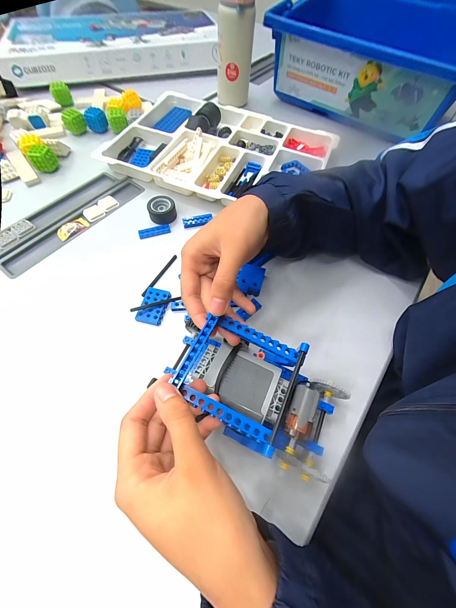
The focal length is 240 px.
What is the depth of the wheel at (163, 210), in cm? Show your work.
Endpoints: (147, 209), (176, 209)
True size ≈ 4.6 cm
Size in the image = 176 − 147 = 29 px
Distance from the camera = focal length × true size ÷ size in the image = 240 × 4.6 ÷ 29 = 38.1 cm
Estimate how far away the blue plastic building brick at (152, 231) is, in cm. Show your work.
Endpoints: (138, 235), (170, 227)
True size ≈ 5.1 cm
Size in the image = √((170 − 138)² + (235 − 227)²) = 33 px
Distance from the camera = focal length × true size ÷ size in the image = 240 × 5.1 ÷ 33 = 37.1 cm
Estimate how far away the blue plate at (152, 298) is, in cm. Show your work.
Endpoints: (159, 289), (146, 324)
True size ≈ 4.8 cm
Size in the image = √((159 − 146)² + (324 − 289)²) = 37 px
Distance from the camera = focal length × true size ÷ size in the image = 240 × 4.8 ÷ 37 = 31.1 cm
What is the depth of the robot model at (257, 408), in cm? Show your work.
Endpoints: (165, 369), (321, 455)
True size ≈ 16.3 cm
Size in the image = √((321 − 165)² + (455 − 369)²) = 178 px
Distance from the camera = focal length × true size ÷ size in the image = 240 × 16.3 ÷ 178 = 22.0 cm
